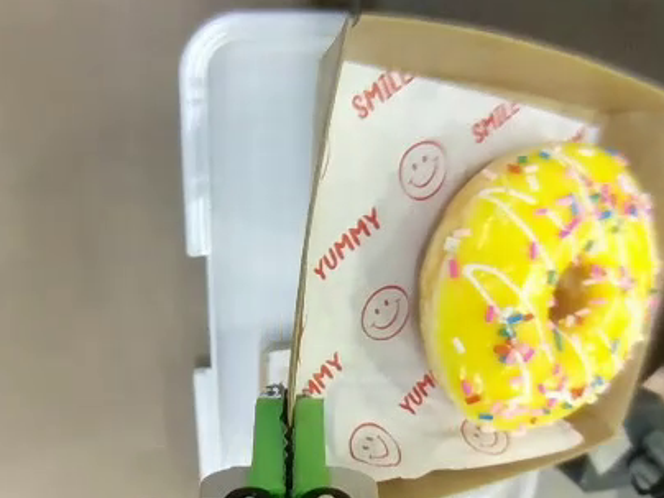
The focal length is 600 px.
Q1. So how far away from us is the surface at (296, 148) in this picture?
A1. 45.3cm.

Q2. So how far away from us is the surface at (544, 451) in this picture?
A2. 19.5cm.

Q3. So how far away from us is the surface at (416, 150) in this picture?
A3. 16.3cm.

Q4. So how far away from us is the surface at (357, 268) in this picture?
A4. 16.3cm.

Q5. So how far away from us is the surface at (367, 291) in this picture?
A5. 16.5cm.

